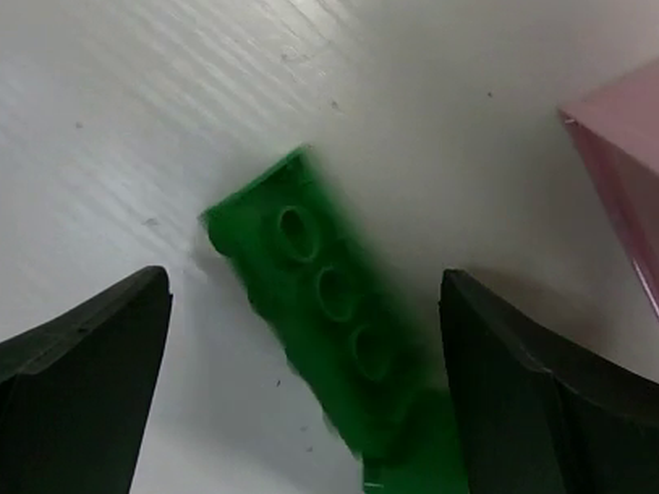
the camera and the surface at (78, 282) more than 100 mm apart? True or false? true
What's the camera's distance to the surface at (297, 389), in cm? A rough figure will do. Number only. 17
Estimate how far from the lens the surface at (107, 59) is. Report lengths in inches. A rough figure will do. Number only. 6
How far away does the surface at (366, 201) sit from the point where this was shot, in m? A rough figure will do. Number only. 0.15
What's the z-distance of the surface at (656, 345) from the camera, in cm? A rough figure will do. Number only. 16
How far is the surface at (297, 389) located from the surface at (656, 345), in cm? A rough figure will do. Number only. 9
